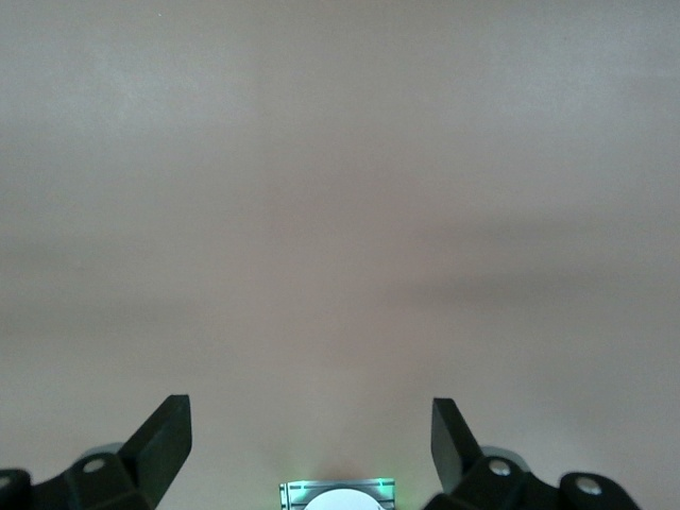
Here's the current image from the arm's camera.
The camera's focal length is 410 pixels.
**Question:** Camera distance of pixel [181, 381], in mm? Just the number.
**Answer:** 632

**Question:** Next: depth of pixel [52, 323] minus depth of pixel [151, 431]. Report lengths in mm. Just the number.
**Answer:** 478

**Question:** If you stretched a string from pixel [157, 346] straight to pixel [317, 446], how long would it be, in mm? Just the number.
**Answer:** 299

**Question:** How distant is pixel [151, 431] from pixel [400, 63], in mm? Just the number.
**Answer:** 511

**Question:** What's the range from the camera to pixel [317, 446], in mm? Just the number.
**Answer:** 670

